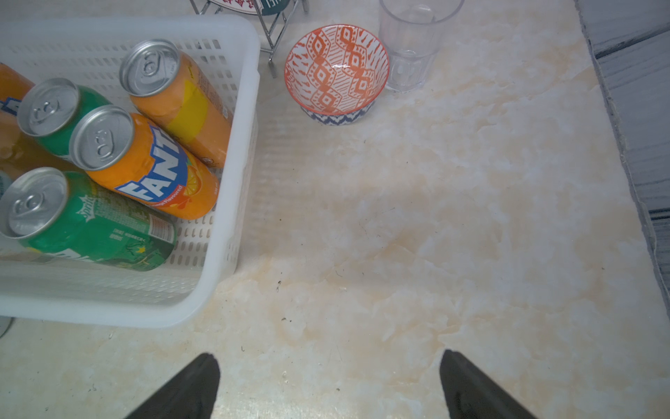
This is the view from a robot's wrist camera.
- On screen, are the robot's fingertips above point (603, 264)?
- no
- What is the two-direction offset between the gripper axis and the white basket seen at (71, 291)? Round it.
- left 0.20 m; down 0.04 m
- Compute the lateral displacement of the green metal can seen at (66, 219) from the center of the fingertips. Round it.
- left 0.19 m
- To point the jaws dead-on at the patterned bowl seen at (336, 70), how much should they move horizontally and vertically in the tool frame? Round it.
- right 0.00 m; up 0.11 m
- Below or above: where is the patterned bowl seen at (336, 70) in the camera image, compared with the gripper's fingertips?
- above
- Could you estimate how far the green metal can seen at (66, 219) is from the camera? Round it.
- 0.17 m
